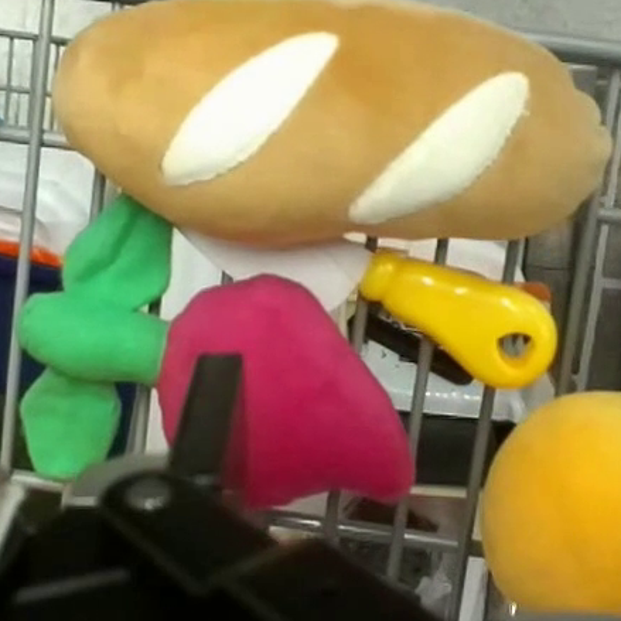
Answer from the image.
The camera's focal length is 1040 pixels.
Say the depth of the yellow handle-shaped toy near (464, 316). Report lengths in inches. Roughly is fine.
11in
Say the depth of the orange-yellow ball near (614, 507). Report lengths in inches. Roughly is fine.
10in
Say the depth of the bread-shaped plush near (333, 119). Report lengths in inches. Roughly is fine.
9in
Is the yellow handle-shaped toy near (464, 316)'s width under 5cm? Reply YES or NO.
YES
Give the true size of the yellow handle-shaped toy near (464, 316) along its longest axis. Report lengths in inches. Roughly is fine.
2in
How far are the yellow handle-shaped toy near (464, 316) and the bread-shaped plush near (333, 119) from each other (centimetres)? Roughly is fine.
8cm
